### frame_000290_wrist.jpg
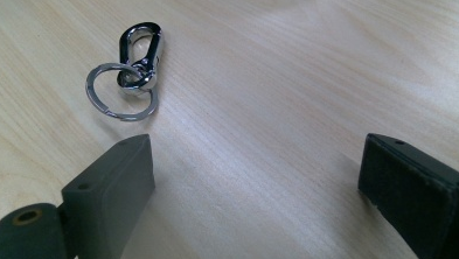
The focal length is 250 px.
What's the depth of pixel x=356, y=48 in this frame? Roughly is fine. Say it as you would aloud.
fourteen centimetres
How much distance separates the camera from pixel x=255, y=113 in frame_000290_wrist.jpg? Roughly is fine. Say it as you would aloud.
twelve centimetres
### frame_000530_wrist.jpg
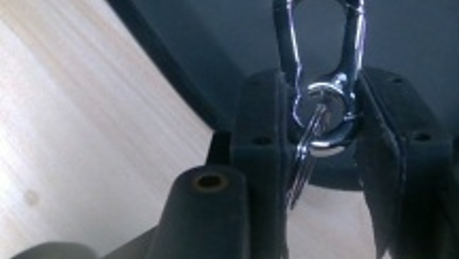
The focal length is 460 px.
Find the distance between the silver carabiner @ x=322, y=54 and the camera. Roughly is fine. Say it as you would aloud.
eighteen centimetres
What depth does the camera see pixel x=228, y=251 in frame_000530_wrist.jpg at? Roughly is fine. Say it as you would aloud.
six centimetres
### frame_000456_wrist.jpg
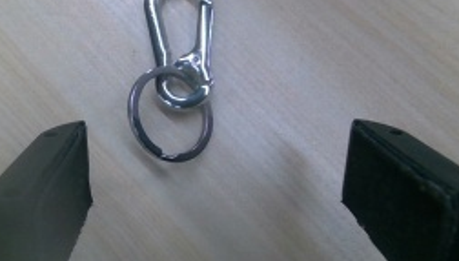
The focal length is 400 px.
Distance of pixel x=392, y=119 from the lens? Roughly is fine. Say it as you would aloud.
fourteen centimetres
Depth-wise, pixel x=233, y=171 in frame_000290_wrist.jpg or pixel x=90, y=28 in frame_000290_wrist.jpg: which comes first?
pixel x=233, y=171 in frame_000290_wrist.jpg
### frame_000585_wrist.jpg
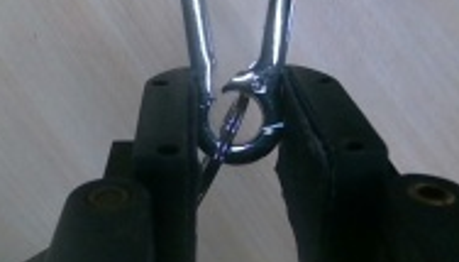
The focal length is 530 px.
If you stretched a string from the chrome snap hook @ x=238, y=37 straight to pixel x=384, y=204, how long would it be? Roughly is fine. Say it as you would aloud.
ten centimetres
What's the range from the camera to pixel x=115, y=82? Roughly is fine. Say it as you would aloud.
sixteen centimetres
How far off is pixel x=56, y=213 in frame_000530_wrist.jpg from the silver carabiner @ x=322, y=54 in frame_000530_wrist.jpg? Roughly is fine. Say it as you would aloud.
twelve centimetres
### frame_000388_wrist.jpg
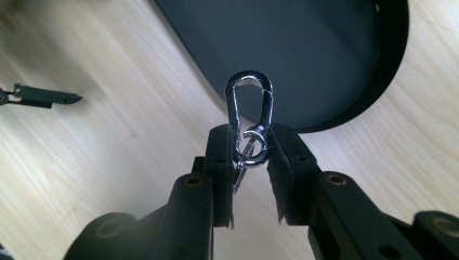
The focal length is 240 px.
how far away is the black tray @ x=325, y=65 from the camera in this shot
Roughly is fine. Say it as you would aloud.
twenty centimetres
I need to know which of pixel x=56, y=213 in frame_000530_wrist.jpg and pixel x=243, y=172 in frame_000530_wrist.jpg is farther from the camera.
pixel x=56, y=213 in frame_000530_wrist.jpg
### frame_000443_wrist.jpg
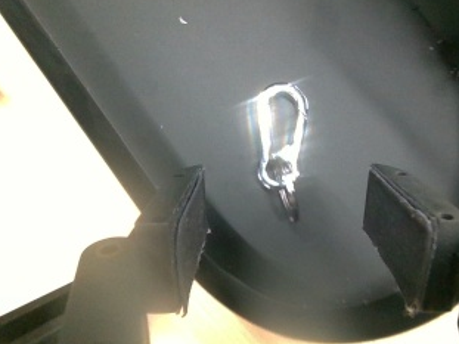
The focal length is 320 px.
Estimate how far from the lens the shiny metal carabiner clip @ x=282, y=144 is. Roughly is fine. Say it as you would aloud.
fifteen centimetres
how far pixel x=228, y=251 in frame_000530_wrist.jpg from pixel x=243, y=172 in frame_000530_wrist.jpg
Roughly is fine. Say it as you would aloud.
two centimetres
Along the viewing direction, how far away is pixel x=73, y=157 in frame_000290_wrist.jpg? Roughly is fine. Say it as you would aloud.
eleven centimetres
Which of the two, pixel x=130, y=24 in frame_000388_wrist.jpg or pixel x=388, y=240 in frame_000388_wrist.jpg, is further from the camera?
pixel x=130, y=24 in frame_000388_wrist.jpg
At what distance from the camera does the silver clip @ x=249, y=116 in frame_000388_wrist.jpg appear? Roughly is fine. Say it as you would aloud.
twenty centimetres
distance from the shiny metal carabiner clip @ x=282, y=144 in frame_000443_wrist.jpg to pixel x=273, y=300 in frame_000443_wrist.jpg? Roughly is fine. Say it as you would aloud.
seven centimetres
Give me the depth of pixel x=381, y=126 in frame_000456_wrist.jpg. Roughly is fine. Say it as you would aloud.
ten centimetres
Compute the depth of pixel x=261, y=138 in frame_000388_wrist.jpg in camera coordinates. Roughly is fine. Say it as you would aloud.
eleven centimetres
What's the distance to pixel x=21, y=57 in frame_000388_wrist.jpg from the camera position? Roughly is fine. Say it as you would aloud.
twenty centimetres
